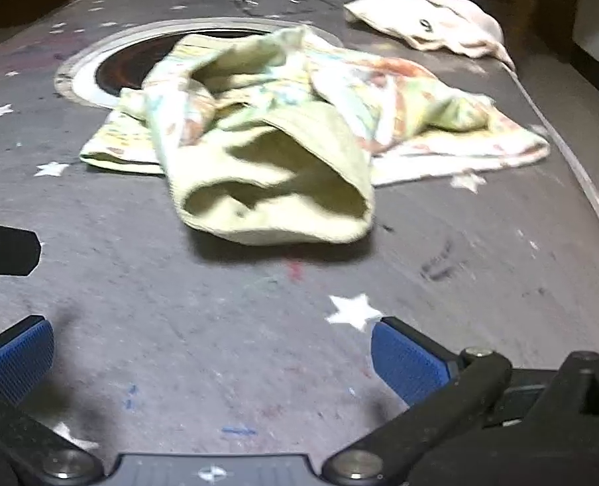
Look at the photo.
What margin of depth does the spot at pixel [296, 235] have over the spot at pixel [202, 358] in metres? Leave out the unit.
0.050
Estimate depth: the spot at pixel [505, 79]. Answer in metres. Leave out the unit.
0.487
What's the distance to the spot at pixel [592, 86] from the camera position in metres? Leave out the unit.
2.424
Distance from camera to the spot at pixel [48, 50]: does it exceed 1 metre? (yes/no)
no
